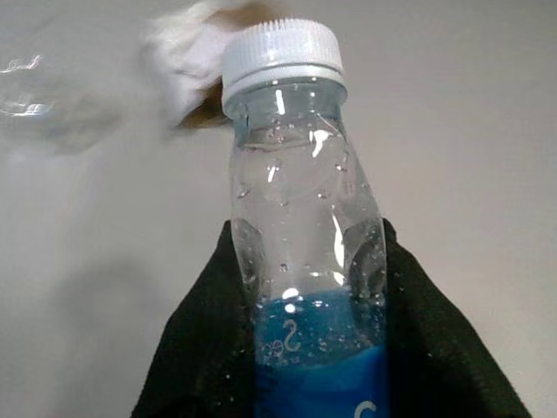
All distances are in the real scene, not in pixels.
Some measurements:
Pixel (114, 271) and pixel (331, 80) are 11.7 cm apart.
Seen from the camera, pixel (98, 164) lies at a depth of 18.0 cm.
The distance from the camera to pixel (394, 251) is 7.6 cm.
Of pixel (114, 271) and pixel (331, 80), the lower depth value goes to pixel (331, 80).
